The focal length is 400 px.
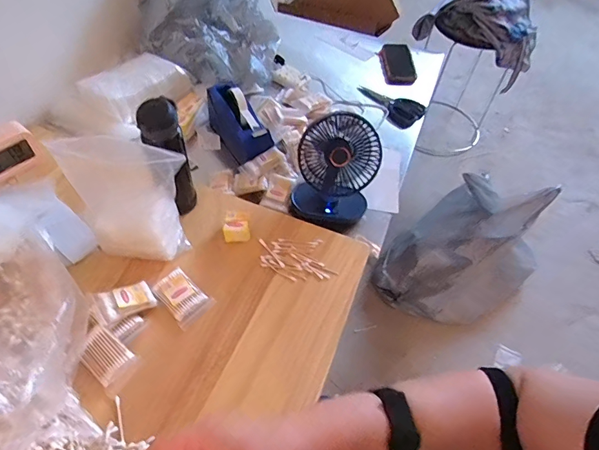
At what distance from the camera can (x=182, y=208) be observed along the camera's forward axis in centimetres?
73.6

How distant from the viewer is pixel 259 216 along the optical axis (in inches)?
29.20

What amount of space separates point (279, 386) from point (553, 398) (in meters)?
0.332

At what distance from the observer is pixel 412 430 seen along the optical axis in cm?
33.3

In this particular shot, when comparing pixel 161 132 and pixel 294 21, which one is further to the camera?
pixel 294 21

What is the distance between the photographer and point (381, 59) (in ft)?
3.958

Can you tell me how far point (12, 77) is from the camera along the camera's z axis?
1.964 metres

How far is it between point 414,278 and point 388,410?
0.941 metres

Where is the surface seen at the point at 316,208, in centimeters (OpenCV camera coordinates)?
(3.3, -3.2, 80.1)

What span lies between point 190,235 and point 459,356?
35.03 inches

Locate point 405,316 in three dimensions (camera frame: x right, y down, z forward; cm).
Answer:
(32.3, 27.9, 123.3)

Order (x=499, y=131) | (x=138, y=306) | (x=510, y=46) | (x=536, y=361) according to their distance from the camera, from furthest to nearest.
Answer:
(x=499, y=131) > (x=510, y=46) > (x=536, y=361) > (x=138, y=306)

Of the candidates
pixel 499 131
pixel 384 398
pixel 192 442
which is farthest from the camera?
pixel 499 131

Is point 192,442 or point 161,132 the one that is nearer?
point 192,442

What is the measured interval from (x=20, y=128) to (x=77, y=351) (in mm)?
441

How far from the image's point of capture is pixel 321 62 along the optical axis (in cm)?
119.2

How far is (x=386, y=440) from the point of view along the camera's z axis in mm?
327

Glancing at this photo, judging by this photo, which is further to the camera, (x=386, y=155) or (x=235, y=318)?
(x=386, y=155)

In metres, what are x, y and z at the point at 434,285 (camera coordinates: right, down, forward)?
(0.406, 0.185, 1.229)

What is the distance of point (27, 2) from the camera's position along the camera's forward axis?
1.766 metres

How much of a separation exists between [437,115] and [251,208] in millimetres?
1382

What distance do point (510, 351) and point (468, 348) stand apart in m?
0.123

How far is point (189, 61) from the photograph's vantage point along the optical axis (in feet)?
3.185
